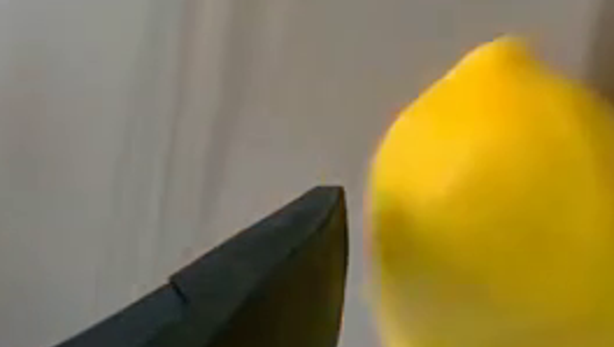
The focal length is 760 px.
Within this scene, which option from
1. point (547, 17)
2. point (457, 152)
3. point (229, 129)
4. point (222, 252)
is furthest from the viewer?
point (229, 129)

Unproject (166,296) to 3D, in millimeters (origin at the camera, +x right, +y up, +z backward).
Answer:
(-13, -11, -77)

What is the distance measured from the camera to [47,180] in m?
0.173

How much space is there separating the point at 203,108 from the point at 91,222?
0.036 metres

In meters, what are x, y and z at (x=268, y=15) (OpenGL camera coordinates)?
(-0.007, 0.031, -0.150)

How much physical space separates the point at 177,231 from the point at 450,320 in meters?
0.073

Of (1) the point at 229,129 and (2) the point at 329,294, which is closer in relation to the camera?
(2) the point at 329,294

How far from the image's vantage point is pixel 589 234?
0.343 ft

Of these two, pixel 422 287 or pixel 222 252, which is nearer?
pixel 222 252

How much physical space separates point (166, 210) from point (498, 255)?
81mm

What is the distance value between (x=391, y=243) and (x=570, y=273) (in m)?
0.027

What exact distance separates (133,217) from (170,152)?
0.017 m

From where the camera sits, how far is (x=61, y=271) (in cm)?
17.8

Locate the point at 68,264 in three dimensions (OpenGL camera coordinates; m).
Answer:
(-0.049, -0.019, -0.177)

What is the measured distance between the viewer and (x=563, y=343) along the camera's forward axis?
0.108 meters

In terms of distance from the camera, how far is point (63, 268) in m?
0.177

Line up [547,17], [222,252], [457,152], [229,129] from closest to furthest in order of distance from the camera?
[222,252] → [457,152] → [547,17] → [229,129]

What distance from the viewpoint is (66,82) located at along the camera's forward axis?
0.165m

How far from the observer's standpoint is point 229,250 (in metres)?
0.087

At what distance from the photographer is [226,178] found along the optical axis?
0.530ft

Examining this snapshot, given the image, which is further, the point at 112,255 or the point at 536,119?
the point at 112,255

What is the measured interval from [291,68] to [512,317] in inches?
2.67

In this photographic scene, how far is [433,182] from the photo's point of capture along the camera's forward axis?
11.0cm
